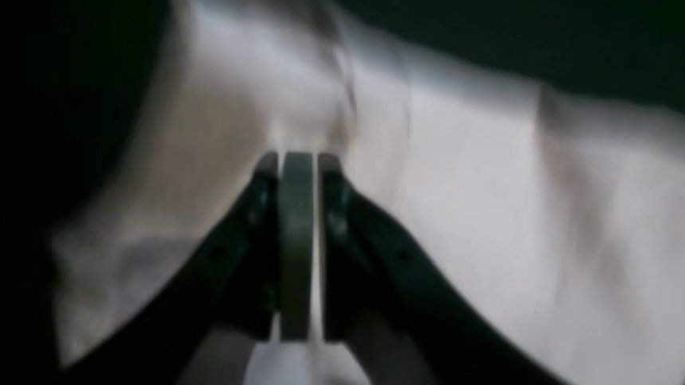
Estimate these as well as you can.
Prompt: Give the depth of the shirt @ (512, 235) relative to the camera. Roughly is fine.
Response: 20 centimeters or so.

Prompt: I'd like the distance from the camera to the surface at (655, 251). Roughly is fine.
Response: Approximately 21 centimeters.

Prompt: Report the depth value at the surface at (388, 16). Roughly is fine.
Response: 19 centimeters or so.

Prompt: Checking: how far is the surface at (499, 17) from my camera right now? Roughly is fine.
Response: Roughly 20 centimeters from the viewpoint.

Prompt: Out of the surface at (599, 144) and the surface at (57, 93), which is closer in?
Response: The nearer one is the surface at (57, 93).

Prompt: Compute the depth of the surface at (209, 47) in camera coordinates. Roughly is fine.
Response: The depth is 19 centimeters.

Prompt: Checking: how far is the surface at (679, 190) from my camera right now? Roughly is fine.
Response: The depth is 21 centimeters.

